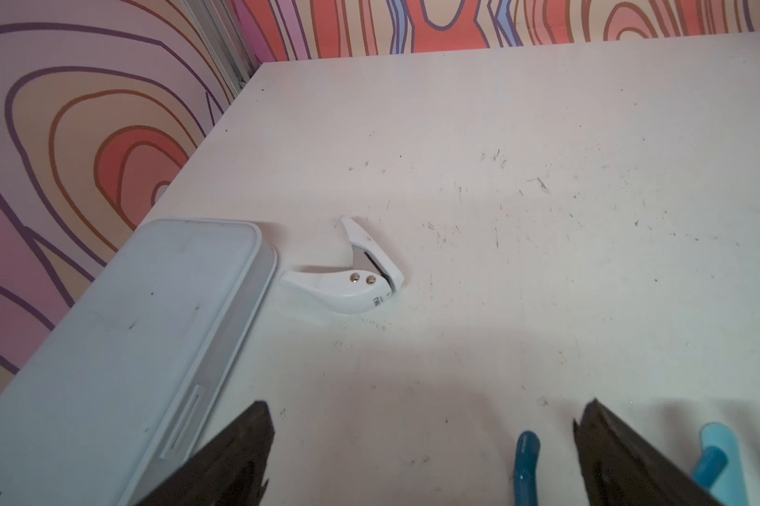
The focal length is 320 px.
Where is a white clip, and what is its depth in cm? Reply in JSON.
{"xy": [353, 289], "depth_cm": 16.7}
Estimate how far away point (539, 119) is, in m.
0.274
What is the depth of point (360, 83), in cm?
34.4
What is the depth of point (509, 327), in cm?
17.0
